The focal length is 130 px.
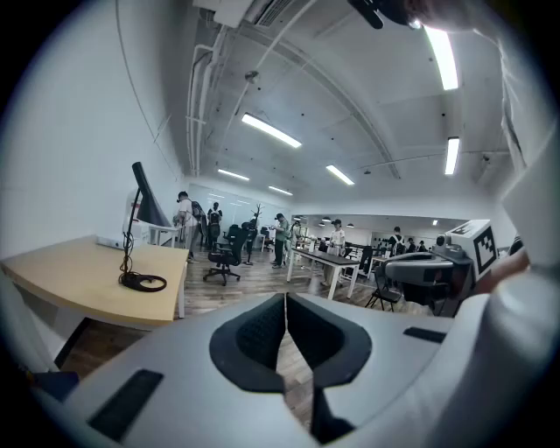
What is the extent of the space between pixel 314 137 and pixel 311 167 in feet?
5.329

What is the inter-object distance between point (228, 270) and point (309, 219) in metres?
4.535

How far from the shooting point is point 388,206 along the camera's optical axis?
13.096 ft

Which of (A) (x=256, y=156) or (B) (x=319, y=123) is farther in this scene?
(A) (x=256, y=156)

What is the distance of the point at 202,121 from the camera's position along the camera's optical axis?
1.737 meters

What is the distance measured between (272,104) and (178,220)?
3.269 m

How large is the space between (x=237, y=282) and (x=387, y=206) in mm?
5279

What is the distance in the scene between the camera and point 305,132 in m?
3.042

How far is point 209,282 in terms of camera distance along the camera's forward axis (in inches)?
81.14

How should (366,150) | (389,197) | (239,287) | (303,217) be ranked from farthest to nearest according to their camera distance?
1. (303,217)
2. (389,197)
3. (366,150)
4. (239,287)

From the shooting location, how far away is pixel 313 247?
2.896 meters

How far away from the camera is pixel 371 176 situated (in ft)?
14.026

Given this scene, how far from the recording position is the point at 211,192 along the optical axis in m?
5.073

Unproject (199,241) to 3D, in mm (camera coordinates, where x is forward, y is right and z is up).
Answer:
(4757, -3326, -633)

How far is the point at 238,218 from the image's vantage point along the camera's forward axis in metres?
5.527

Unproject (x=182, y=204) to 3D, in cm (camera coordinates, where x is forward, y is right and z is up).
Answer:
(241.3, -215.9, 47.2)

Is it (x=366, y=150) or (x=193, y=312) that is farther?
(x=366, y=150)
